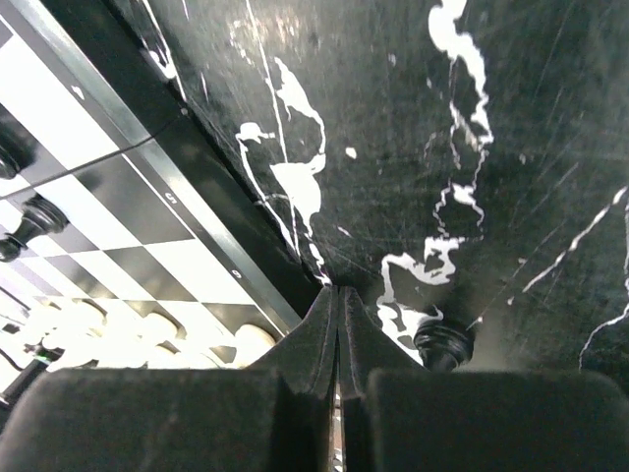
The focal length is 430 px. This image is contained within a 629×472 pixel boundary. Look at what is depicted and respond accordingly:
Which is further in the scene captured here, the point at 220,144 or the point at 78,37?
the point at 220,144

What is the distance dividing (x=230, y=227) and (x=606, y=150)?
98 millimetres

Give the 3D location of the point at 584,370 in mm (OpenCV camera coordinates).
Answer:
(81, 40, 121)

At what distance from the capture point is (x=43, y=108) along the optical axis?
0.133m

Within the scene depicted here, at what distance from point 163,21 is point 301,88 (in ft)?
0.117

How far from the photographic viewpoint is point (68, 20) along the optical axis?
0.330 ft

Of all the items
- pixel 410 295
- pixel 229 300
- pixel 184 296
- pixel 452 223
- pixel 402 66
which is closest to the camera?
pixel 402 66

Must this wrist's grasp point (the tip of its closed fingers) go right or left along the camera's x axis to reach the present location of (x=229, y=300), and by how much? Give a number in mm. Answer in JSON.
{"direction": "left", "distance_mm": 43}

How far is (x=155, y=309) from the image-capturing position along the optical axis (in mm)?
232

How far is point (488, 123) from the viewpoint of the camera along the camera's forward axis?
81mm

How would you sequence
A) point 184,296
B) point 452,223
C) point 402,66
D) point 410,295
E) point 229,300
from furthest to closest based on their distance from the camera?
point 184,296 > point 229,300 > point 410,295 > point 452,223 > point 402,66

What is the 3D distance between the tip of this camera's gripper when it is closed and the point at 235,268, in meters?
0.037

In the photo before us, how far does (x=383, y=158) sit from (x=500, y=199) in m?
0.028

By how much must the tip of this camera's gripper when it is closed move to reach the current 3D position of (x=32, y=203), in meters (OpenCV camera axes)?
(-0.130, -0.036, 0.041)

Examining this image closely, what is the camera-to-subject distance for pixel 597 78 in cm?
6.7

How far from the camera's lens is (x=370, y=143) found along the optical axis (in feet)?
0.321

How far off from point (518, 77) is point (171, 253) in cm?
13.7

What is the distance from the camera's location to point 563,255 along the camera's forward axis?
0.313 feet

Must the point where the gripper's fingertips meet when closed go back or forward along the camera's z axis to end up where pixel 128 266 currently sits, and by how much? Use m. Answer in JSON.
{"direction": "forward", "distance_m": 0.054}

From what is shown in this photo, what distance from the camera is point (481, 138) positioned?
0.276 feet

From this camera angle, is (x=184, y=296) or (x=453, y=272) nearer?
(x=453, y=272)

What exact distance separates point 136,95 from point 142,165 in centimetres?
2.6

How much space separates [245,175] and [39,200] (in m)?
0.116

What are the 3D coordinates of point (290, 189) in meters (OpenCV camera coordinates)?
(-0.007, -0.013, 0.122)

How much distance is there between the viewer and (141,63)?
0.110 metres

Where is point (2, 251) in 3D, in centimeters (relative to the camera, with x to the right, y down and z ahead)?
(-15.2, 0.8, 21.7)
